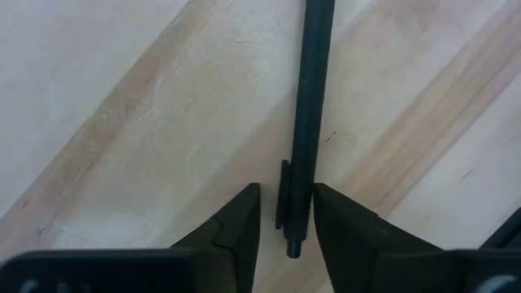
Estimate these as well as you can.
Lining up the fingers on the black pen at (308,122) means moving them 0.7 centimetres right and 3.1 centimetres up.
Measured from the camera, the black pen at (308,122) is 9.8 centimetres away.
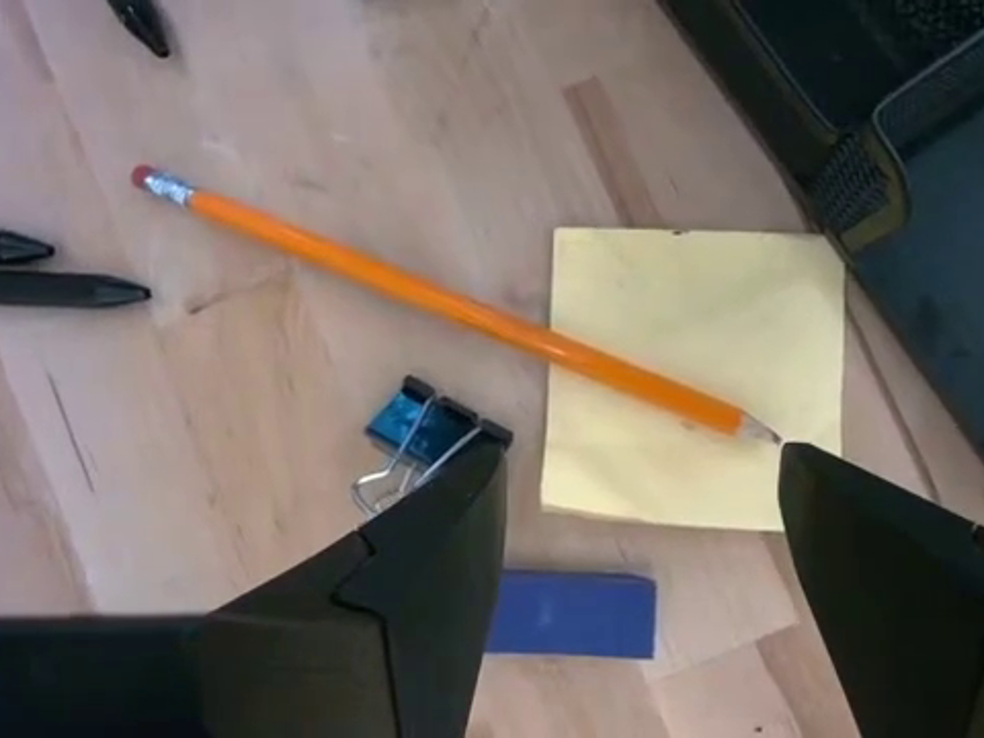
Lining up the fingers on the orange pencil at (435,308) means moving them 5.2 centimetres left and 0.8 centimetres up.
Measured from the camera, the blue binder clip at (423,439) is 17.1 centimetres away.
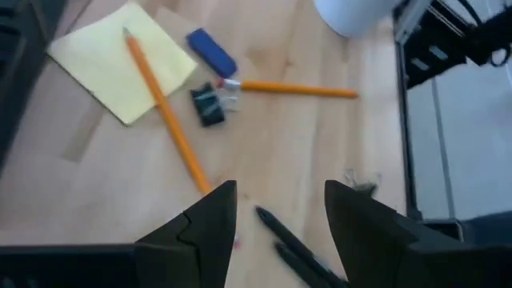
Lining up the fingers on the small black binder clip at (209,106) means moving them 5.0 centimetres left and 1.5 centimetres up.
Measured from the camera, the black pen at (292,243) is 20.8 centimetres away.
